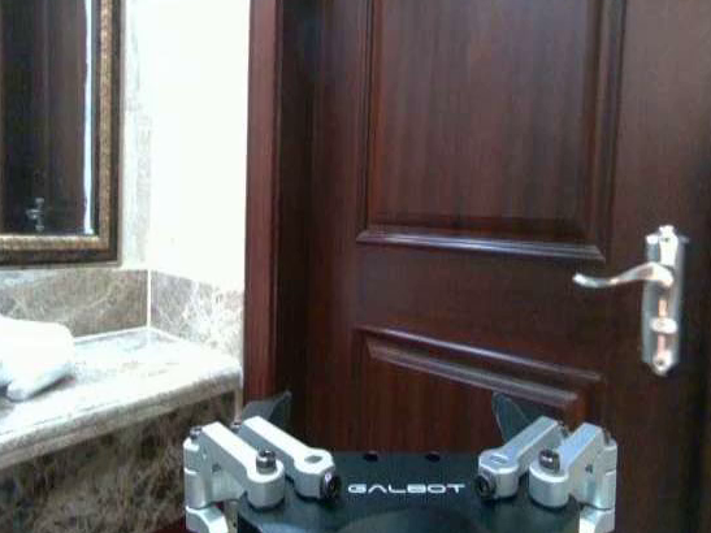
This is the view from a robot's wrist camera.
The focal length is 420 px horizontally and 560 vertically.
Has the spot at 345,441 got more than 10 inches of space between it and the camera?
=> Yes.
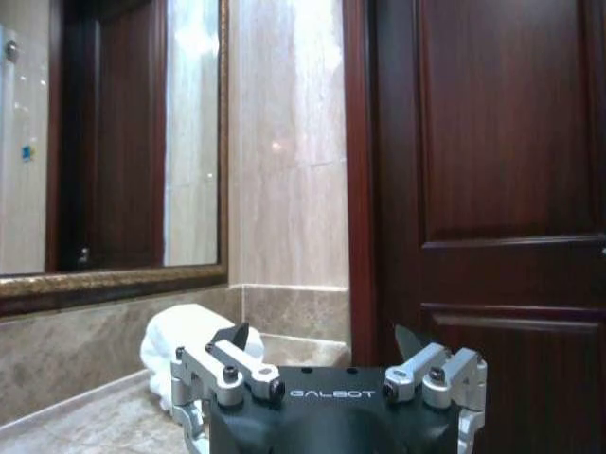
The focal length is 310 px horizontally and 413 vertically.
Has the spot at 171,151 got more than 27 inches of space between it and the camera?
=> Yes.
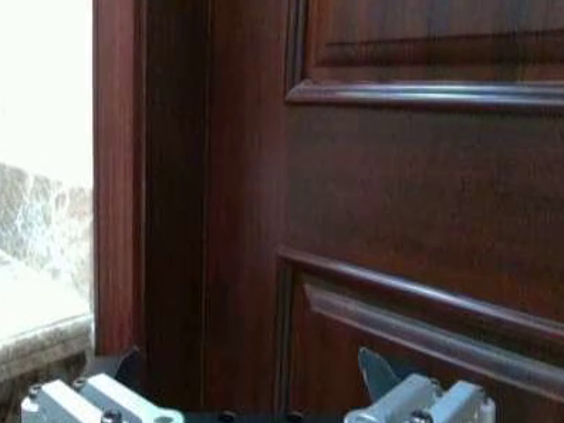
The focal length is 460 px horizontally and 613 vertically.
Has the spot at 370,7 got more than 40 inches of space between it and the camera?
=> No.
